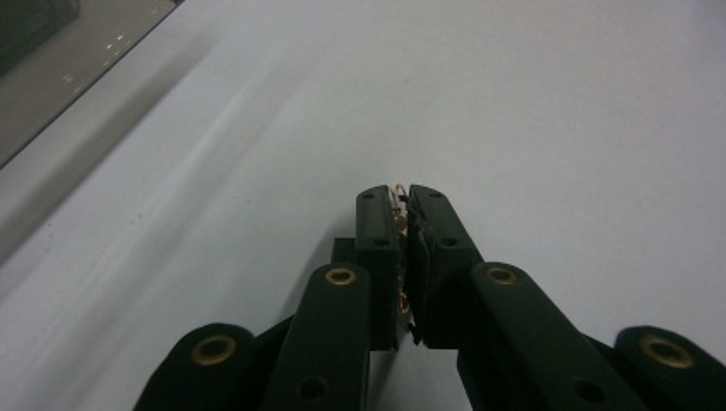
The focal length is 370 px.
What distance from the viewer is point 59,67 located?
0.457 ft

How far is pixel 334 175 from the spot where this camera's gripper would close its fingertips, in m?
0.028

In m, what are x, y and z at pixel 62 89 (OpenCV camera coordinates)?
(-0.110, -0.042, 0.134)

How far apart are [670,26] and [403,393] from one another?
0.639ft

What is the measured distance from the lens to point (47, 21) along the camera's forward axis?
14.1 cm

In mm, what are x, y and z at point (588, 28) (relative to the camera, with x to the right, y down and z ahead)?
(100, -79, 163)

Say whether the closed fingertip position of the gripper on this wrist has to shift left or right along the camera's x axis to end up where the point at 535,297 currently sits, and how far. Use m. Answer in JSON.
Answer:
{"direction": "right", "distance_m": 0.020}

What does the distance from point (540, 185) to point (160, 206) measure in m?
0.124

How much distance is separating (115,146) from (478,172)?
0.124m

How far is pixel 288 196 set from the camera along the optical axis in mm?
120

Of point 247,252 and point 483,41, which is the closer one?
point 247,252

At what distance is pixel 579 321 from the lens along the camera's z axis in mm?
106

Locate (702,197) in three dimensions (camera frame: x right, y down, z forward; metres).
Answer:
(0.117, -0.003, 0.127)

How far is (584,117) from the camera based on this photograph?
140 millimetres

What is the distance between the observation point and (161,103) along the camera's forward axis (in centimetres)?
13.4

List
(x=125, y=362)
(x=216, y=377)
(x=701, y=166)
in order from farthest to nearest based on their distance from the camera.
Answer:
(x=701, y=166) → (x=125, y=362) → (x=216, y=377)

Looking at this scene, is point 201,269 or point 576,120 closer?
point 201,269

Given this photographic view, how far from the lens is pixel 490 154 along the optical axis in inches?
5.14

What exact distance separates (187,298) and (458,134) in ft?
0.337

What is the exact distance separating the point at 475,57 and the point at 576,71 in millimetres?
42

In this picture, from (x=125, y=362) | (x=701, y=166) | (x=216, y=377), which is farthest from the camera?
(x=701, y=166)

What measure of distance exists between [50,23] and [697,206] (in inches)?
9.65

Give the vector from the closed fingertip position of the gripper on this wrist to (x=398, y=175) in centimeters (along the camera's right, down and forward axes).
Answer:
(0.2, -1.8, 1.2)

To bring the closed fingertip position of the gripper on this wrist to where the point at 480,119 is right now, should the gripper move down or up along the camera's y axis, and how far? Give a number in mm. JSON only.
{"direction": "up", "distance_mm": 40}

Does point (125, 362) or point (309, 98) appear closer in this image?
point (125, 362)

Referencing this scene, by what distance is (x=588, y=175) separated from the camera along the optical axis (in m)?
0.128

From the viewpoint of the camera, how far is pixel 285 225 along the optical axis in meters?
0.115
